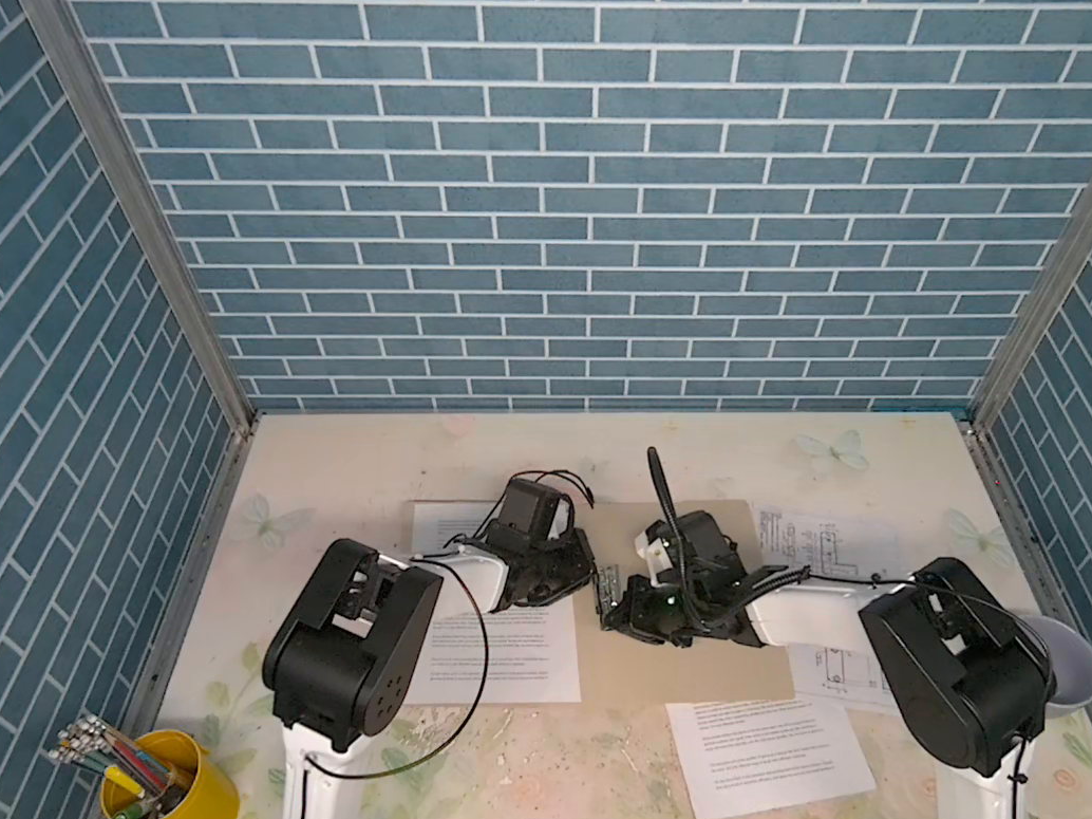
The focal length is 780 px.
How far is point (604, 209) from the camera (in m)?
1.005
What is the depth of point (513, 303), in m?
1.125
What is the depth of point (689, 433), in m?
1.230
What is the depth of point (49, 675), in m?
0.821
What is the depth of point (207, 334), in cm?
112.9
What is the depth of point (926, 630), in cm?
55.3
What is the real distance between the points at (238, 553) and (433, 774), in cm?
44.1
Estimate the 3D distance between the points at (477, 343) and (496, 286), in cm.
10.6
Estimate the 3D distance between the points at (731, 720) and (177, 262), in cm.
93.3
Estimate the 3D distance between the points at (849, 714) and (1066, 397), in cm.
55.2
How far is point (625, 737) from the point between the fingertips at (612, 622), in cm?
14.6
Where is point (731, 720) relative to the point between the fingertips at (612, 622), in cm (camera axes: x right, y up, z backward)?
13.9, -10.2, 7.2
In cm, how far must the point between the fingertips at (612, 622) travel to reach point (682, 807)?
23.7
